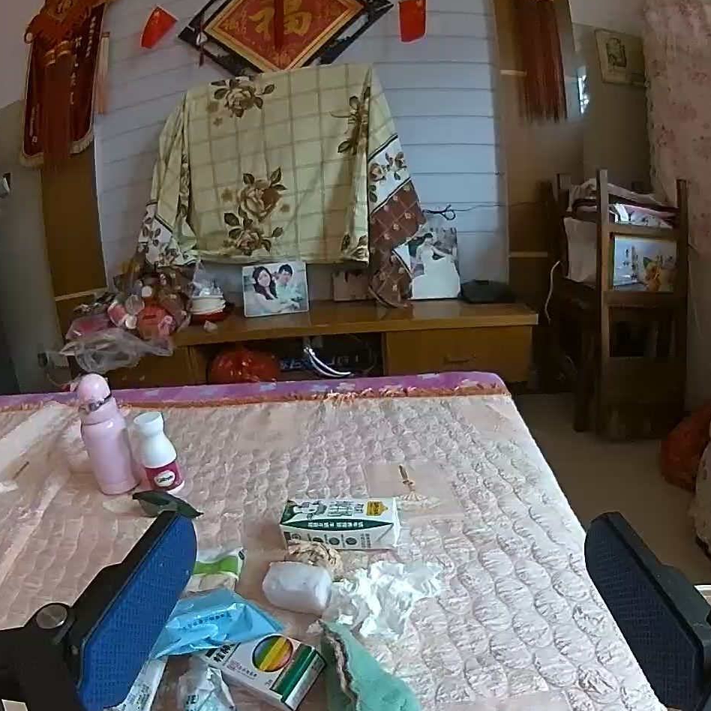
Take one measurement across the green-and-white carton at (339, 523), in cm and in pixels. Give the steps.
True size ≈ 12.4 cm
Opposite edges: (279, 525), (399, 523)
Apparent size = √((399 − 279)² + (525 − 523)²) = 120 px
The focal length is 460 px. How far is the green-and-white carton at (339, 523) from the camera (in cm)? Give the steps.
Depth = focal length × true size / apparent size = 460 × 12.4 / 120 = 47.5 cm
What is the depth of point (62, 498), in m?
0.54
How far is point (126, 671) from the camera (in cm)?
6.8
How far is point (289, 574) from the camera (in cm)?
38.0
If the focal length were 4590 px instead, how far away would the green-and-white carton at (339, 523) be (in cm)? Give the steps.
Depth = focal length × true size / apparent size = 4590 × 12.4 / 120 = 474.3 cm
